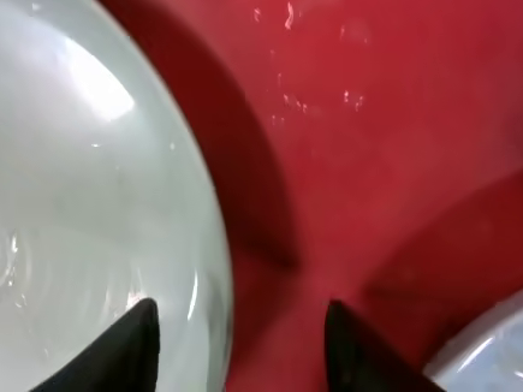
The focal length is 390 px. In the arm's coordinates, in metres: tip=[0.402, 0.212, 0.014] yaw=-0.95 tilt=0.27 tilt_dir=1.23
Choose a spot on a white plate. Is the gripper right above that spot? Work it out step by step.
White plate: at (37, 197)
Where the gripper would land: (251, 281)
Error right in the picture ≈ -0.062 m
Error up in the picture ≈ 0.023 m
Picture right, in the arm's axes = (cos(yaw), sin(yaw)) = (cos(-0.95), sin(-0.95)) = (0.582, -0.813)
Picture up, in the arm's axes = (-sin(yaw), cos(yaw)) = (0.813, 0.582)
Move = error right * picture right + error up * picture up = -0.062 * (0.582, -0.813) + 0.023 * (0.813, 0.582) = (-0.017, 0.064) m
Goal = tip + move = (0.402, 0.212) + (-0.017, 0.064) = (0.385, 0.276) m
Distance to move = sqrt((-0.017)^2 + 0.064^2) = 0.066 m
Lined up (within 0.02 m)? 0.066 >= 0.02, so no
